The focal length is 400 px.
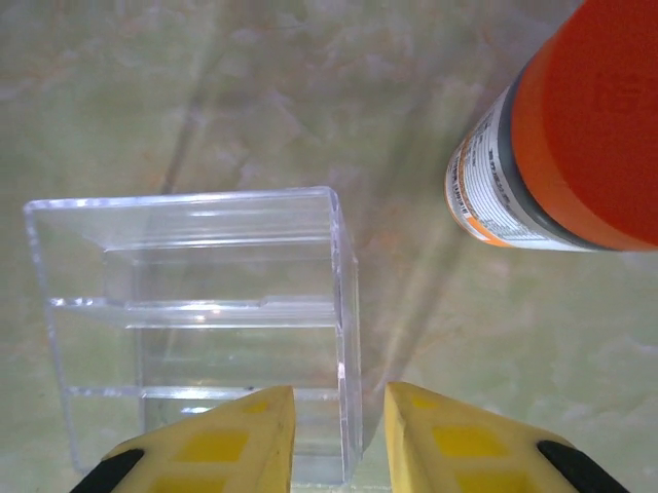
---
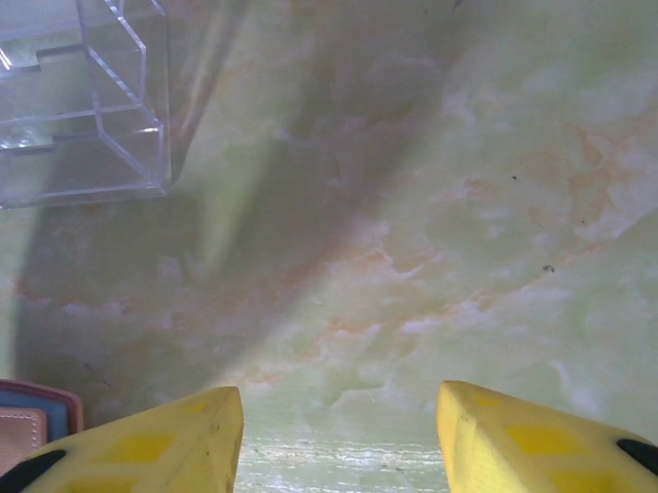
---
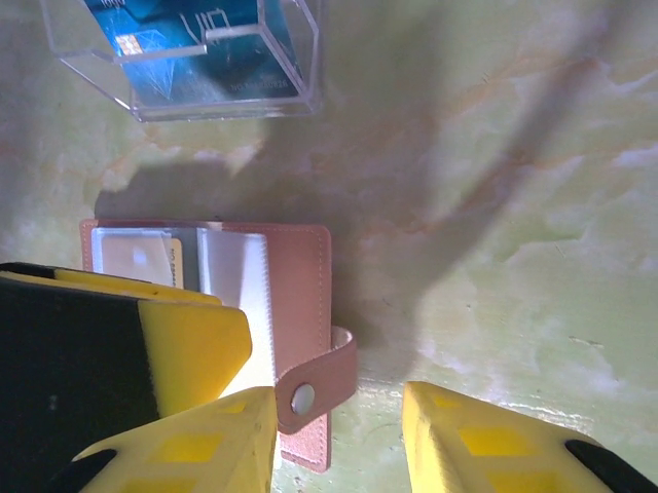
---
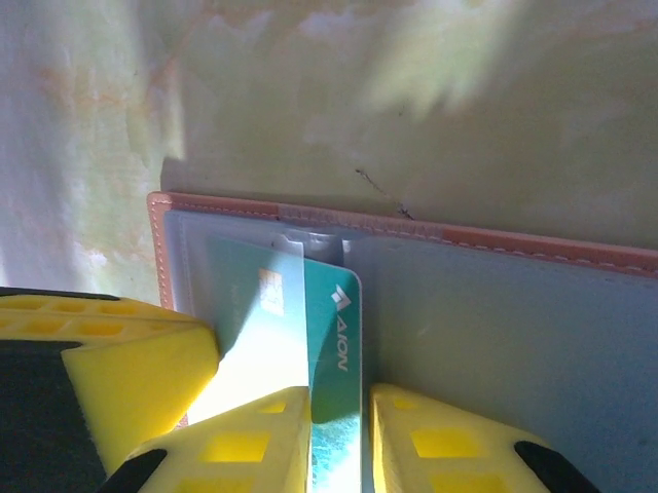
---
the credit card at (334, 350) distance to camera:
0.089 m
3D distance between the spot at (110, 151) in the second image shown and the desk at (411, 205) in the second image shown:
0.157 m
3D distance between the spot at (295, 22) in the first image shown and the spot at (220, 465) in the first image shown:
0.183 m
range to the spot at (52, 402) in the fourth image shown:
0.083 m
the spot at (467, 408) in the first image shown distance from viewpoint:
0.076 m
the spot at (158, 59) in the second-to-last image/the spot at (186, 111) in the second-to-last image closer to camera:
the spot at (158, 59) in the second-to-last image
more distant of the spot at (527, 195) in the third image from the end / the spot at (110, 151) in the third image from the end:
the spot at (110, 151) in the third image from the end
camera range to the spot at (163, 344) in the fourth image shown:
0.101 m
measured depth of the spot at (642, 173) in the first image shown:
0.065 m
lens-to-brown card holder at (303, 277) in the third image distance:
0.174 m
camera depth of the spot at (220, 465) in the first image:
0.060 m
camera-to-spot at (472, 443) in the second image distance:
0.071 m
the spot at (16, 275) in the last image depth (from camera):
0.275 m
